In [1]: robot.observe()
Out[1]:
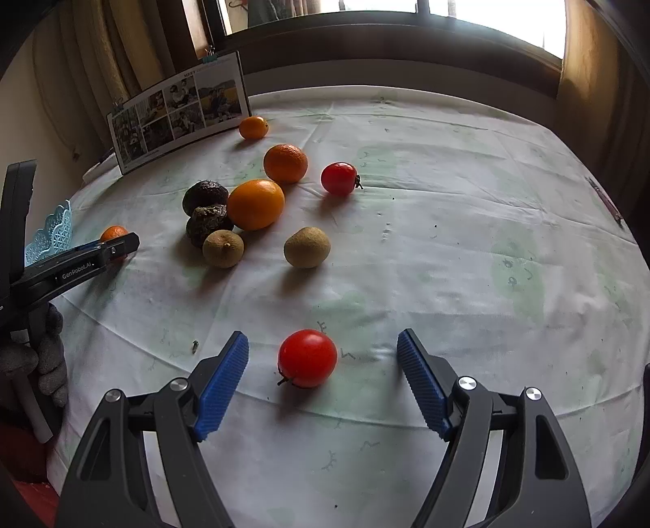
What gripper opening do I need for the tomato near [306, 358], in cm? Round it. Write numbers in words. three centimetres
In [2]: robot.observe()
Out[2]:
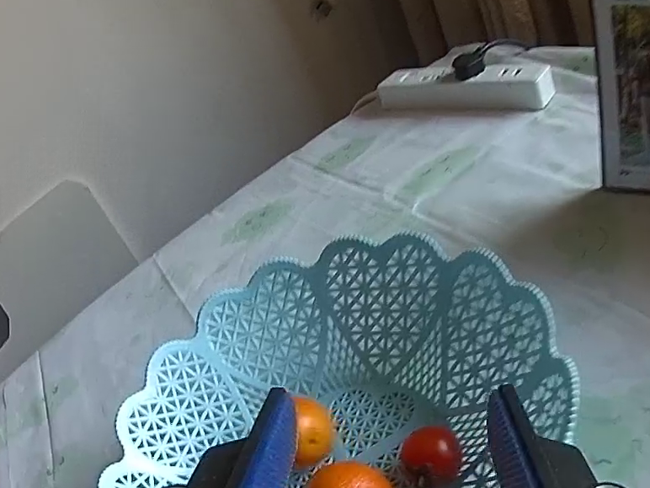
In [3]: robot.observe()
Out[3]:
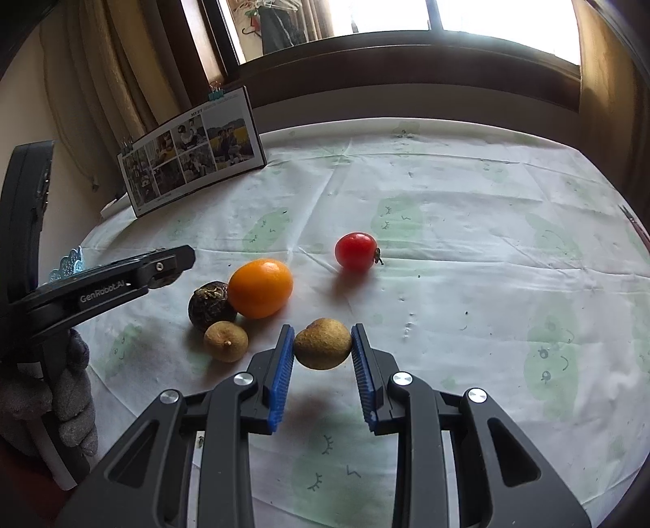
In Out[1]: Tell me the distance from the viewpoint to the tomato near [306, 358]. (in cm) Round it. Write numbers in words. ten centimetres
